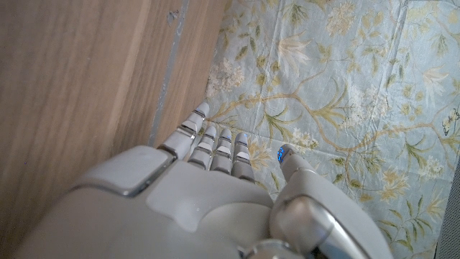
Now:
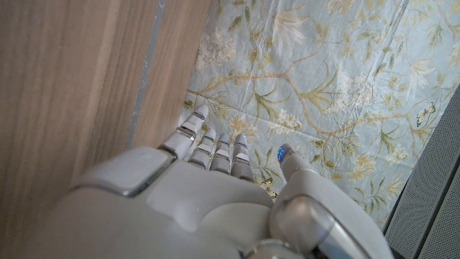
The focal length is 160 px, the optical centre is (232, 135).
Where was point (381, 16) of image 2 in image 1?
[381, 32]
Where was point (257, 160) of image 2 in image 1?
[275, 184]
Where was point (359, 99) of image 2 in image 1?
[374, 111]
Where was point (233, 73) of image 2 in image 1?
[243, 97]
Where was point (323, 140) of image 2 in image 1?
[344, 157]
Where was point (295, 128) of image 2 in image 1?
[311, 146]
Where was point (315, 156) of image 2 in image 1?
[338, 175]
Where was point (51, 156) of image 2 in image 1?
[67, 174]
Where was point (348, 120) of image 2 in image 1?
[367, 134]
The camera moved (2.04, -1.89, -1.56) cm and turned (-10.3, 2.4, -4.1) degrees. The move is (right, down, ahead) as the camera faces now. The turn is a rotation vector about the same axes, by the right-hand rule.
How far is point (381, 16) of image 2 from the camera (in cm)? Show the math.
In image 1: (381, 32)
Lens distortion: small, but non-square pixels can throw off triangulation
Depth ≈ 42.6 cm
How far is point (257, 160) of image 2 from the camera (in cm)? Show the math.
In image 1: (275, 184)
Lens distortion: small
With the camera's turn undone = (275, 184) rotated by (10.3, -2.4, 4.1) degrees = (264, 156)
Parallax in x = 264 - 257 = 7 px, too small to triangulate
Depth ≈ 53.5 cm
